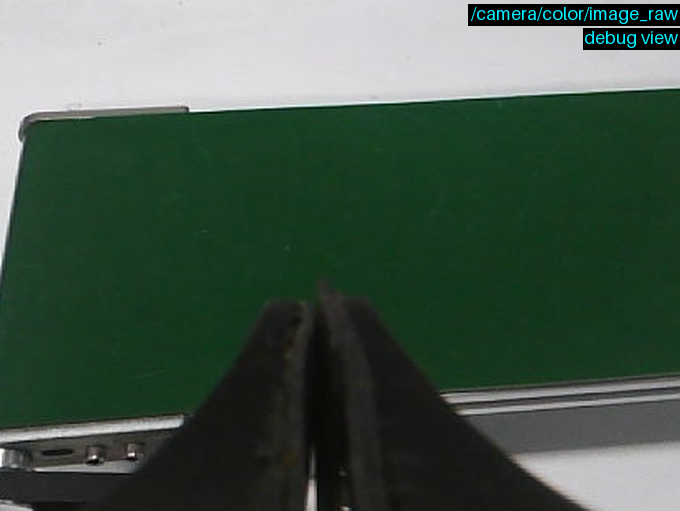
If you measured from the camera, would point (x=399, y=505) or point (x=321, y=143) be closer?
Point (x=399, y=505).
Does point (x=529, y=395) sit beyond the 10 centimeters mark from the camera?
Yes.
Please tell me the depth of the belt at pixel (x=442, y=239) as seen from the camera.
Approximately 35.1 centimeters.
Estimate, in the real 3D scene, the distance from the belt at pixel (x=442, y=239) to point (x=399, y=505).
Approximately 28.7 centimeters.
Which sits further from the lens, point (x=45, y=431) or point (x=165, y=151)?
Point (x=165, y=151).
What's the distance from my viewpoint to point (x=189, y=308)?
Approximately 32.6 centimeters.
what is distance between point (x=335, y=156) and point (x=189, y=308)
Approximately 10.0 centimeters.
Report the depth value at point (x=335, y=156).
Approximately 37.2 centimeters.
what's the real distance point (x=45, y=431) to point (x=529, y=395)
Approximately 17.9 centimeters.
